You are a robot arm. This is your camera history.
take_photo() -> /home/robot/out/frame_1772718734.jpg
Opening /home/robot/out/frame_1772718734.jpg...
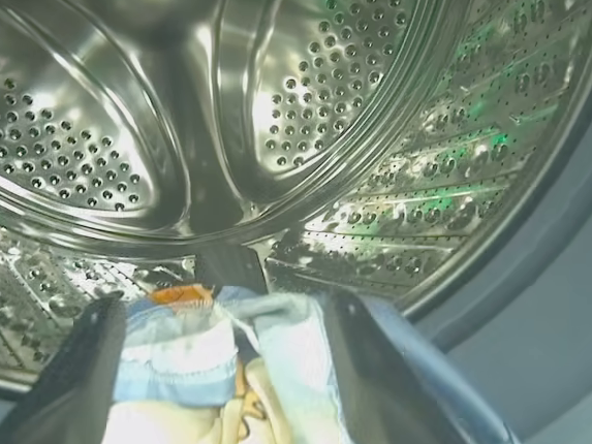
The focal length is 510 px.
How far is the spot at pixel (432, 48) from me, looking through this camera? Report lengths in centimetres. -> 44.9
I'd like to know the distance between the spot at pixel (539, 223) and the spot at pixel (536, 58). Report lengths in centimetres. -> 20.1
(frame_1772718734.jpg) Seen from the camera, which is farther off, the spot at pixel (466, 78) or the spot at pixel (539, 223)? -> spot at pixel (466, 78)
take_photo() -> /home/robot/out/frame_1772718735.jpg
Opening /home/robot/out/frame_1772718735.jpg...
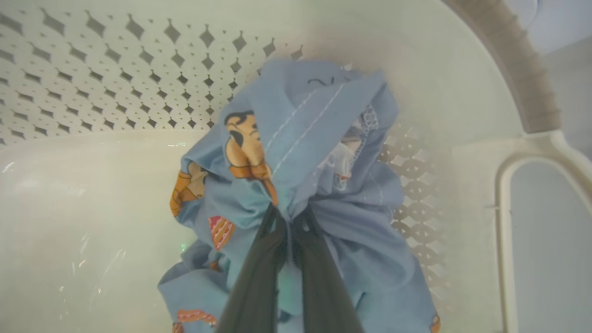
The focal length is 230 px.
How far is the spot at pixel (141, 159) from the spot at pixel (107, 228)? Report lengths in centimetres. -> 5.0
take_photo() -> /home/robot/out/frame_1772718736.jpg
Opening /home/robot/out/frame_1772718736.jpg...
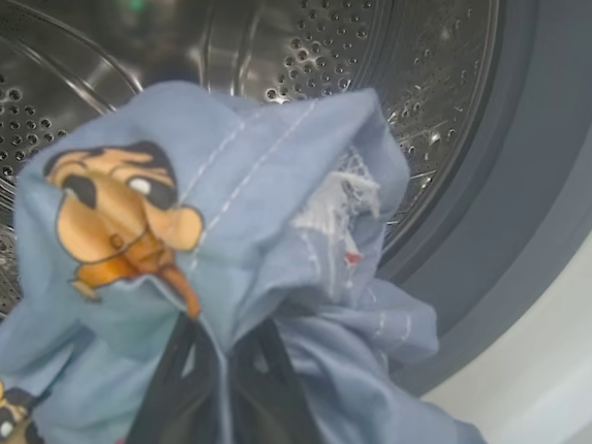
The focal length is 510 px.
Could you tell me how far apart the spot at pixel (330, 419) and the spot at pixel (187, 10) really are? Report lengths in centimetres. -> 40.9
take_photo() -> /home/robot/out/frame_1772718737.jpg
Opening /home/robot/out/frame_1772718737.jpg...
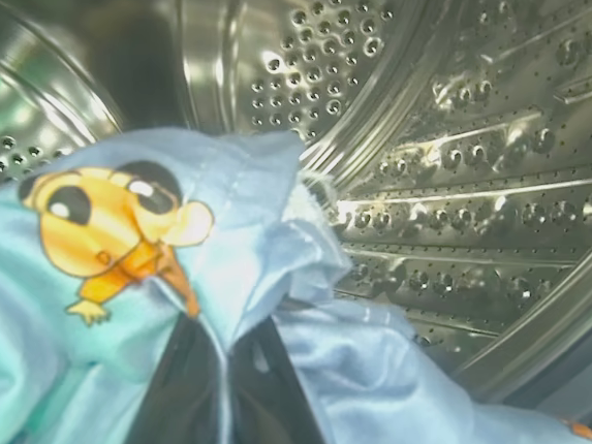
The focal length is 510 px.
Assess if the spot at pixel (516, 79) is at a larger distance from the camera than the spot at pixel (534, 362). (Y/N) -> Y.
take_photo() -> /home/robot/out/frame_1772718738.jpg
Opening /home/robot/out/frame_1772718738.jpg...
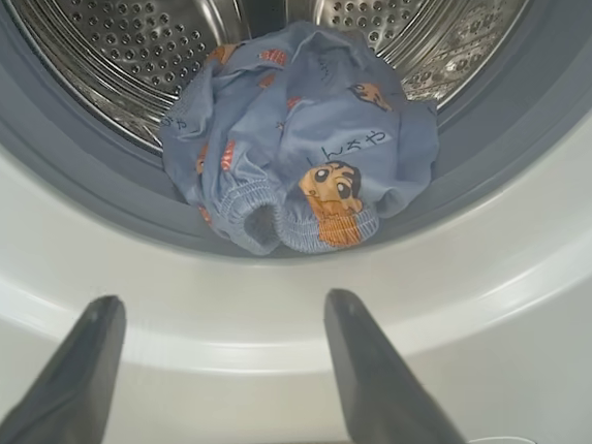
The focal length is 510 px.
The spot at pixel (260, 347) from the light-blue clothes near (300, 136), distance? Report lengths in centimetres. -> 13.8
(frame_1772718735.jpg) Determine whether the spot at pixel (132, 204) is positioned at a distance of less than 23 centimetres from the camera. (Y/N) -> Y.
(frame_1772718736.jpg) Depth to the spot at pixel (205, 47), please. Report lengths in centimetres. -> 45.1
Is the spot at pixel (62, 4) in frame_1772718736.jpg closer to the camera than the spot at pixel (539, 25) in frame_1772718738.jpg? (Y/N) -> N.
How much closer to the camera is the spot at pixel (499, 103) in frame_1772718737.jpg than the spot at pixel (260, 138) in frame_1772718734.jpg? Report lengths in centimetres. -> 13.4
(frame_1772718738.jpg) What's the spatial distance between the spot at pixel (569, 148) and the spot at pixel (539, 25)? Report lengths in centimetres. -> 6.7
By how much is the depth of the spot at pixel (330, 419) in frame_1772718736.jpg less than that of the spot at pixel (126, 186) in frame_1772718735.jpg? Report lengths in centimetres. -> 5.5
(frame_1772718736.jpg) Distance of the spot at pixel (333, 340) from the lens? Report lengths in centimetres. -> 9.9
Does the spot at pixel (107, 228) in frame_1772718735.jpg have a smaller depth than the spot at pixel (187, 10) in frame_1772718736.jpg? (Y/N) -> Y.
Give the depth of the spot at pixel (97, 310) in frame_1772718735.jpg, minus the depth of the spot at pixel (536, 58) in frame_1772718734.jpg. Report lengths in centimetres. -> -21.8
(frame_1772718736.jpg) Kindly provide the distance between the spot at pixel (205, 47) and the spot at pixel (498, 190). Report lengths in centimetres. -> 30.4
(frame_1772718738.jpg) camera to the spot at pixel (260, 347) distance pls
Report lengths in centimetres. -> 32.5
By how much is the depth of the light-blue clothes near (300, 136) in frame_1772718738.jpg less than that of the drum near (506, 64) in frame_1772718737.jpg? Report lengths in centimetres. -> 5.5
